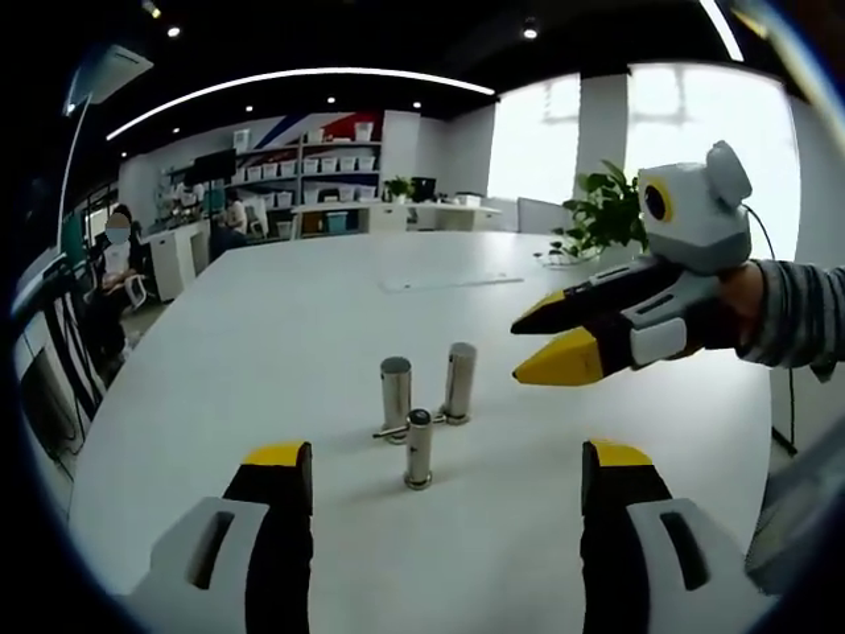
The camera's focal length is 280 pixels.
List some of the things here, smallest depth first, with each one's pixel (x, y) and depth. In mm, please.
- metal cylinder: [417, 476], 156 mm
- metal cylinder: [395, 373], 170 mm
- metal cylinder: [462, 355], 192 mm
- green potted plant: [608, 213], 664 mm
- green potted plant: [400, 189], 3054 mm
- white storage bin: [270, 169], 3678 mm
- white storage bin: [287, 168], 3798 mm
- white storage bin: [309, 165], 3931 mm
- white storage bin: [283, 198], 3999 mm
- white storage bin: [328, 164], 4048 mm
- white storage bin: [363, 131], 4143 mm
- white storage bin: [346, 164], 4188 mm
- white storage bin: [365, 164], 4384 mm
- white storage bin: [346, 193], 4468 mm
- white storage bin: [366, 193], 4625 mm

